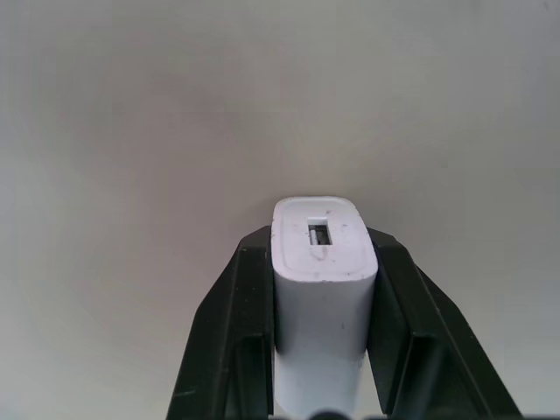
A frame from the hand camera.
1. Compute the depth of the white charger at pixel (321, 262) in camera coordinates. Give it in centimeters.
~7 cm.
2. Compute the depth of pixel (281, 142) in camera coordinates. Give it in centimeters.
~9 cm.
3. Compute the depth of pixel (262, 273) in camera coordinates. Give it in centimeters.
~7 cm.
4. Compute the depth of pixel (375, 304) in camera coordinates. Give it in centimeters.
~7 cm.
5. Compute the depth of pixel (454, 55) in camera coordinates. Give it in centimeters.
~8 cm.
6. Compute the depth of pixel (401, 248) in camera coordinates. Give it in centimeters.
~8 cm.
